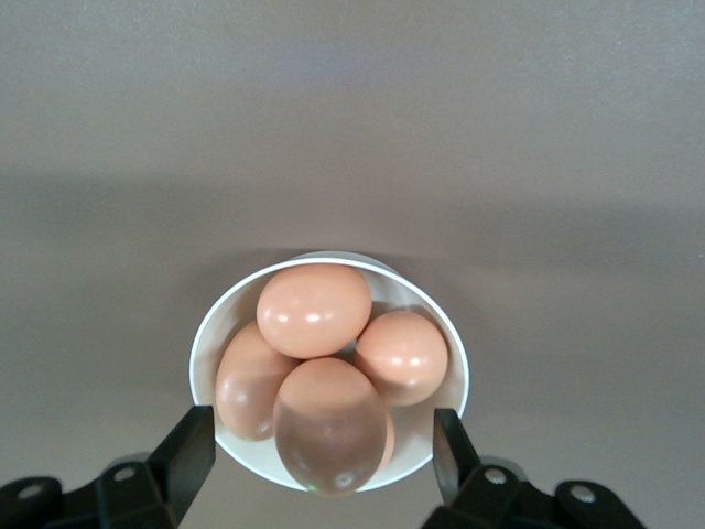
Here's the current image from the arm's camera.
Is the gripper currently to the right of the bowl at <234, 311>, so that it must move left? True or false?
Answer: true
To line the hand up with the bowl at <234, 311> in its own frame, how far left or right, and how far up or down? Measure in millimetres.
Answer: left: 44 mm; up: 36 mm
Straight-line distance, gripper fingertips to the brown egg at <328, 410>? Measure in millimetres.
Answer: 5 mm
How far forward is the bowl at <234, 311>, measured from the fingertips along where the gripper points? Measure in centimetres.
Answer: 3.4 cm
